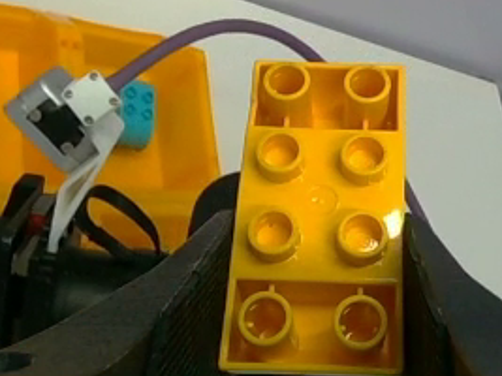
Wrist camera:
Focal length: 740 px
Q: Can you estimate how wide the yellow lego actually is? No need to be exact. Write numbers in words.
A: Thirty millimetres.
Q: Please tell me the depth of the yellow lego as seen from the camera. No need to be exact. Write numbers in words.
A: One hundred thirty-six millimetres.
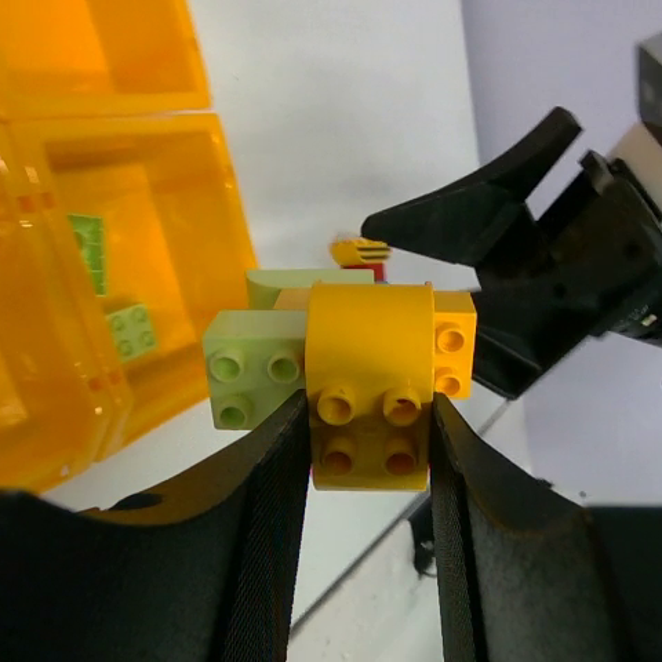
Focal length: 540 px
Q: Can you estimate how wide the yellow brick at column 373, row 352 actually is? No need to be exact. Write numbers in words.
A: Thirty-one millimetres.
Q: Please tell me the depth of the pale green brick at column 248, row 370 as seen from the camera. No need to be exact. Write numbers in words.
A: One hundred forty-two millimetres.
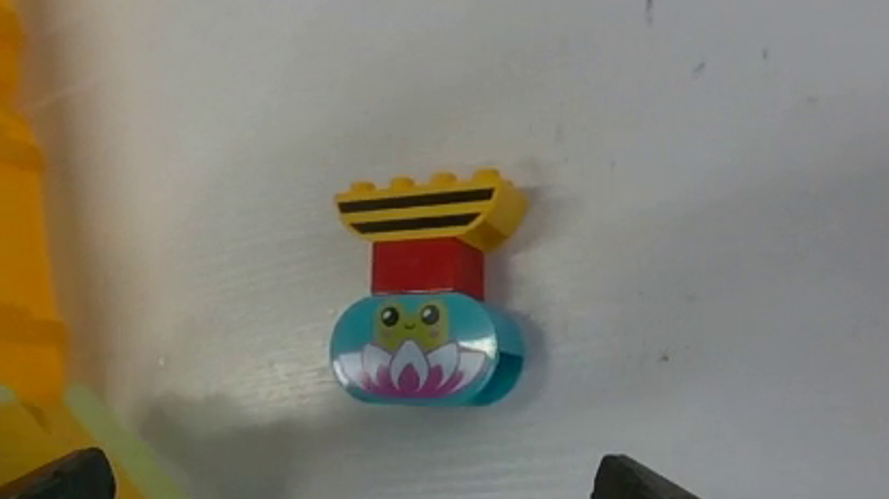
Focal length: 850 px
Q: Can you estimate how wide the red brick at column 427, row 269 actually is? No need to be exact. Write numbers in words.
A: Nineteen millimetres.
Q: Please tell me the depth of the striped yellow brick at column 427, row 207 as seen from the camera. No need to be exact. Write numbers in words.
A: Two hundred ninety-two millimetres.
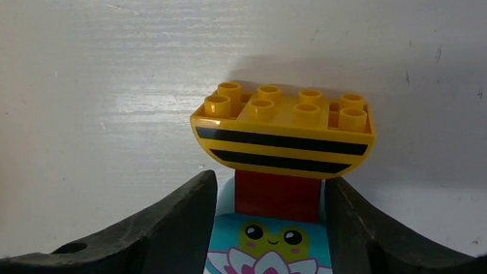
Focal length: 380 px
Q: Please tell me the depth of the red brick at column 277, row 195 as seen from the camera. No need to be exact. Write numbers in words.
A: One hundred forty-one millimetres.
